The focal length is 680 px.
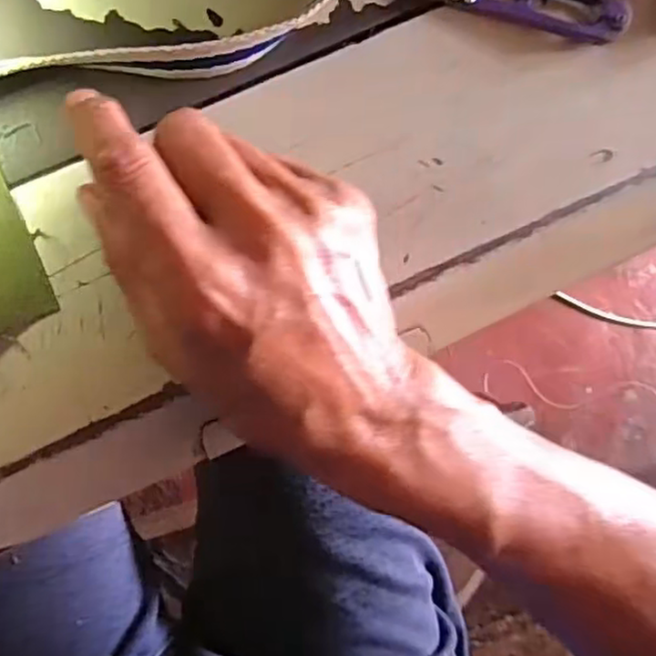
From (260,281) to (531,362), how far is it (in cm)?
96.9

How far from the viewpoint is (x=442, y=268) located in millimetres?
269

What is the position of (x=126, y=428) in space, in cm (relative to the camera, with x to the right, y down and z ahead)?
(-8.2, 3.9, 26.9)

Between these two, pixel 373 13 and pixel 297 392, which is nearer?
pixel 297 392

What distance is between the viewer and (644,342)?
3.774 ft

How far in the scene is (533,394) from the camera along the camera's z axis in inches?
42.81

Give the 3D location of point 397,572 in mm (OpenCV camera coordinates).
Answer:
(37, 142, 429)

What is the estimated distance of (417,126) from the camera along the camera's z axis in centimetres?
26.5

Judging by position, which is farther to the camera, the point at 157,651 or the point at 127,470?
the point at 157,651

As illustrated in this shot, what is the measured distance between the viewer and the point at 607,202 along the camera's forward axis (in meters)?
0.284

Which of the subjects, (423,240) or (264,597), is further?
(264,597)

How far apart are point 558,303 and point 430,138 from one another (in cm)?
90.9

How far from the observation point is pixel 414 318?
279 millimetres

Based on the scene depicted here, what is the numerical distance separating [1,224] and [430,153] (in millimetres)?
164

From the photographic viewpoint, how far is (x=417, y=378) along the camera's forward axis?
0.236m

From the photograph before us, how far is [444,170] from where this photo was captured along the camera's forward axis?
267 millimetres

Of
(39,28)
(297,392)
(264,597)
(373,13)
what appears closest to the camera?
(297,392)

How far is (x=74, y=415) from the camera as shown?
0.791 ft

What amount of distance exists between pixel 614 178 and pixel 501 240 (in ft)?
0.172

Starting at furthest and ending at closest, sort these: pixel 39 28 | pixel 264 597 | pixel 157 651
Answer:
pixel 264 597, pixel 157 651, pixel 39 28

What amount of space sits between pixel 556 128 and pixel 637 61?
0.045 meters

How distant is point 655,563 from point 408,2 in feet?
0.736

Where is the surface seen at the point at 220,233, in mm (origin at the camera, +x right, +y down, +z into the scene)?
(-31, -27, 187)
